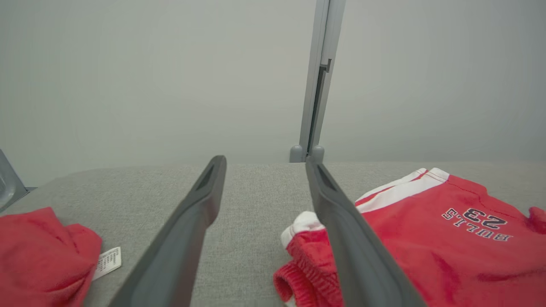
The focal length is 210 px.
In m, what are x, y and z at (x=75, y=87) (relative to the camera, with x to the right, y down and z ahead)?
(-0.518, -0.160, 0.527)

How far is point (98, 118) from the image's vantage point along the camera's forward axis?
0.574m

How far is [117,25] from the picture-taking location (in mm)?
468

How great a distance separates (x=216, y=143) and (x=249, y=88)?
0.198 meters

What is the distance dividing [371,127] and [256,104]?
0.362 m

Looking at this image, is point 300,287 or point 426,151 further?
point 426,151

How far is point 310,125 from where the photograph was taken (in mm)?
637

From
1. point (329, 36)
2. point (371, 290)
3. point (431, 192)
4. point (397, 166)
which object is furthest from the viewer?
point (329, 36)

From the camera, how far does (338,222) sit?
7.1cm

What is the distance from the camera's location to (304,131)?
64.1 centimetres

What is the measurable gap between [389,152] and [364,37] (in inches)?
14.99

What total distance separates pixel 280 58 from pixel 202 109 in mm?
252

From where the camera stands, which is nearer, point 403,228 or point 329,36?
point 403,228

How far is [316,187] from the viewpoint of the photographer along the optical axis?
86mm

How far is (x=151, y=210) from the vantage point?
0.250 meters

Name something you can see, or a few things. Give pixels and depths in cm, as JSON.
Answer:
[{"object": "red shorts", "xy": [448, 260], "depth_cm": 14.0}]

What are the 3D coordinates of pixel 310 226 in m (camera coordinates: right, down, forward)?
(0.030, 0.061, 0.160)

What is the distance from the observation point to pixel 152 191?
28.6cm
